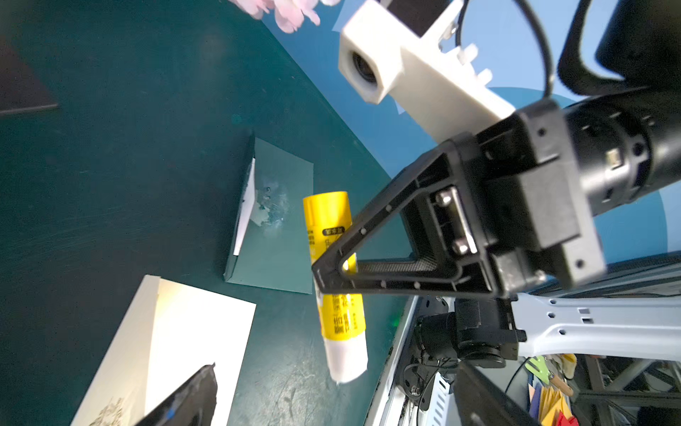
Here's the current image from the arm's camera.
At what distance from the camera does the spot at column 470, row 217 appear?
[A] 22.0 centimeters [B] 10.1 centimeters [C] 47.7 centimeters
[B]
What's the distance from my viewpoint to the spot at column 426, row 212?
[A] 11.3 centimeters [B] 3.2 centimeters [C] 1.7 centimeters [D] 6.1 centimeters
[A]
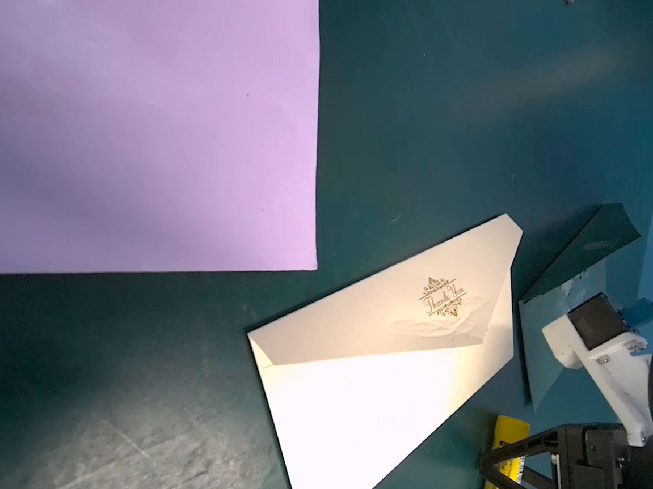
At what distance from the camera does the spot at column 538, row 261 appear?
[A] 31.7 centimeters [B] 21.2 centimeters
[A]
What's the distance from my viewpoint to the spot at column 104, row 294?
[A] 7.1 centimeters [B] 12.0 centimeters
[B]
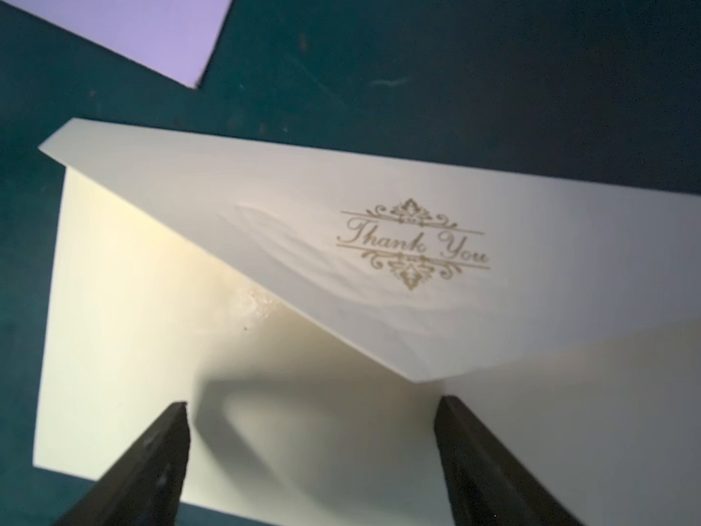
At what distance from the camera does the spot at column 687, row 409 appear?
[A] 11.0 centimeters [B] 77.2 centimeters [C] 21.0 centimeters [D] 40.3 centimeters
[A]
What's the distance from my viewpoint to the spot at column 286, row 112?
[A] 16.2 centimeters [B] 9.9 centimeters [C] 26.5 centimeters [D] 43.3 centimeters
[B]
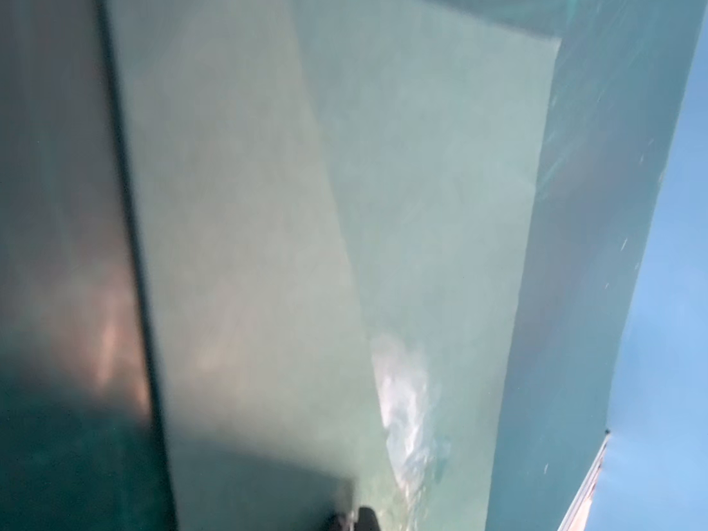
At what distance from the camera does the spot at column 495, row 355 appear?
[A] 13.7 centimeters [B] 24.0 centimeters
[A]
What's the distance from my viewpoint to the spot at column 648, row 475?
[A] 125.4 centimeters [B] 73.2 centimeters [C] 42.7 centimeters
[C]
